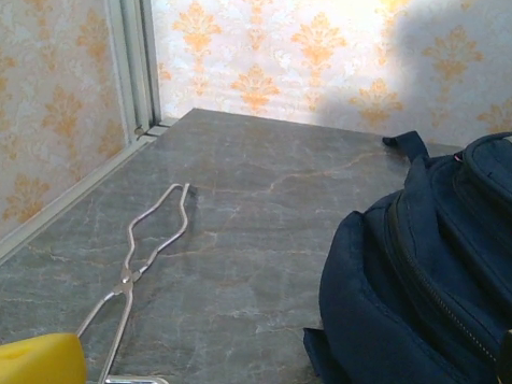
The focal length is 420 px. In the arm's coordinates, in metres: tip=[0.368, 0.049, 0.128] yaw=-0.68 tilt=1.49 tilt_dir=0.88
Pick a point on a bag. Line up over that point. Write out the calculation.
Bag: pixel (502, 235)
Where the gripper would land: below the image
Error right in the image ~ 0.115 m
Error up in the image ~ 0.116 m
Image right, in the arm's axes = (cos(yaw), sin(yaw)) = (cos(-0.68), sin(-0.68)) = (0.778, -0.629)
Image up, in the arm's axes = (-sin(yaw), cos(yaw)) = (0.629, 0.778)
Move = error right * image right + error up * image up = 0.115 * (0.778, -0.629) + 0.116 * (0.629, 0.778) = (0.162, 0.018) m
Goal = tip + move = (0.368, 0.049) + (0.162, 0.018) = (0.530, 0.067) m
Distance to move = sqrt(0.162**2 + 0.018**2) = 0.163 m
Lined up already (within 0.02 m)? 0.163 >= 0.02, so no
